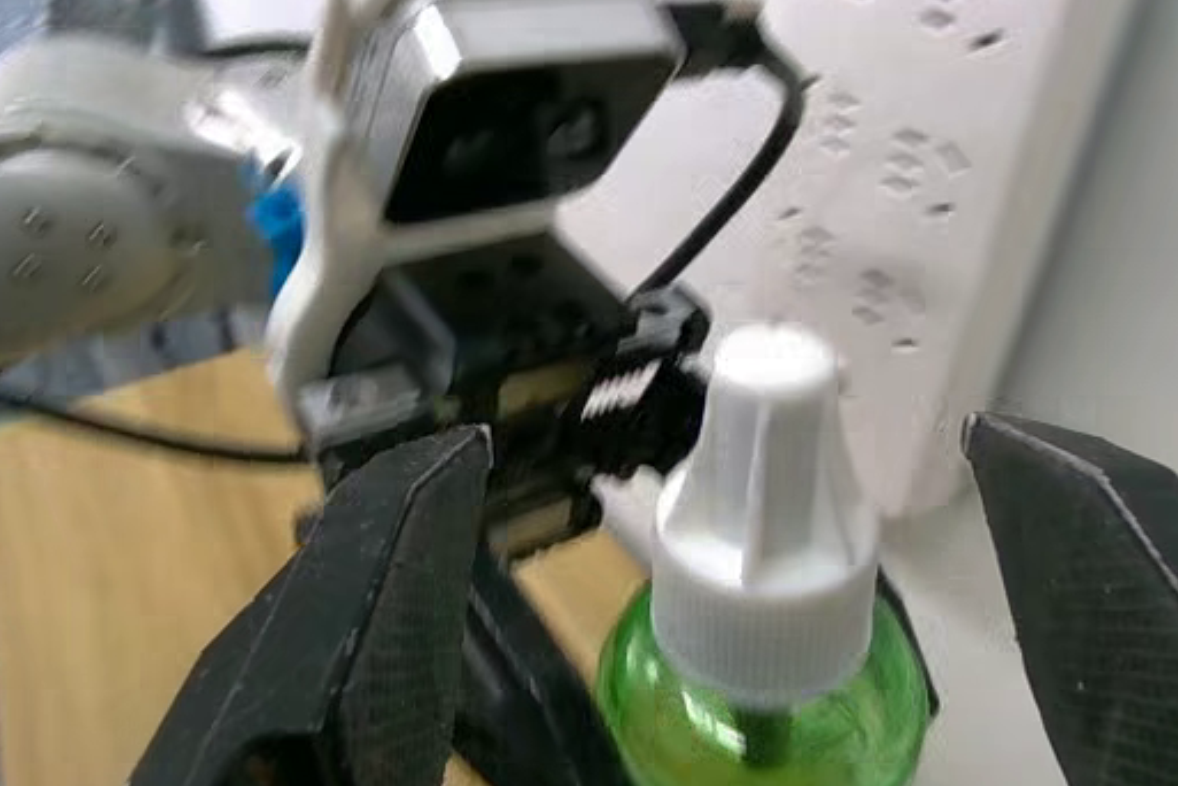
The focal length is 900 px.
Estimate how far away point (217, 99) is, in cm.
21.3
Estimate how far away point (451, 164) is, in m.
0.142
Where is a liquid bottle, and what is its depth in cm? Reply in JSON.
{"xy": [763, 702], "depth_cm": 11.0}
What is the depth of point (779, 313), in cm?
27.7
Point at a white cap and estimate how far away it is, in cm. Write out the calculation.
Pixel: (763, 520)
Opposite edges: (764, 325), (764, 706)
Size in the image = 706 - 325 = 381 px
Actual size ≈ 4.7 cm
Distance from the camera = focal length * actual size / size in the image = 900 * 4.7 / 381 = 11.1 cm
